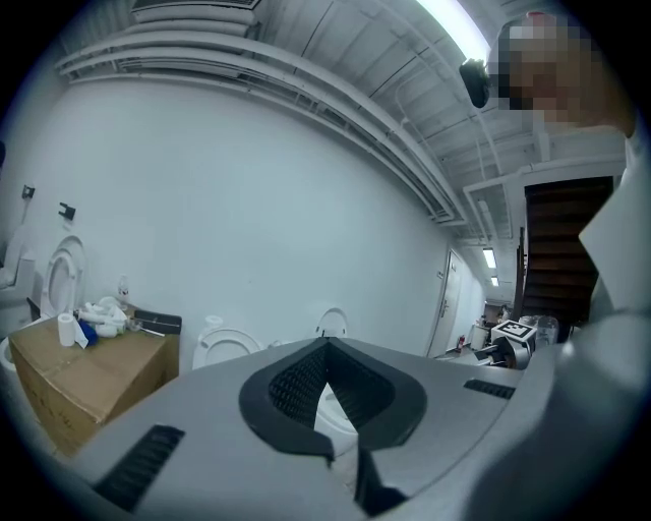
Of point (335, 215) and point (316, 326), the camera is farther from point (335, 215).
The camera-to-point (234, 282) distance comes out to 36.6 inches.
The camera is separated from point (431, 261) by 80.0 inches.
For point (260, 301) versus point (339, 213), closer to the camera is point (260, 301).
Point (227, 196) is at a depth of 35.7 inches.
